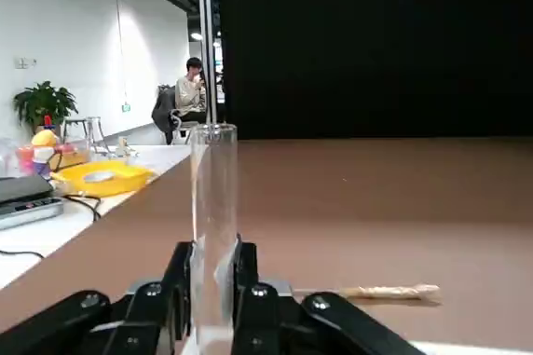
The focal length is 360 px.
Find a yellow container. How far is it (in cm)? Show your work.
Pixel: (129, 178)
Edges: (65, 183), (152, 173)
Size in pixels = √((152 − 65)² + (183 − 173)²) = 88 px
True size ≈ 18.1 cm
Depth = focal length × true size / size in pixels = 360 × 18.1 / 88 = 74.0 cm
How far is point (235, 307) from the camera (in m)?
0.136
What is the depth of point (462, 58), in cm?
116.3
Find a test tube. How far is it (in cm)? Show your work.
Pixel: (212, 141)
Edges: (195, 243), (236, 243)
Size in pixels = 236 − 195 = 41 px
True size ≈ 1.6 cm
Depth = focal length × true size / size in pixels = 360 × 1.6 / 41 = 14.0 cm
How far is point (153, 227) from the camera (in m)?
0.551
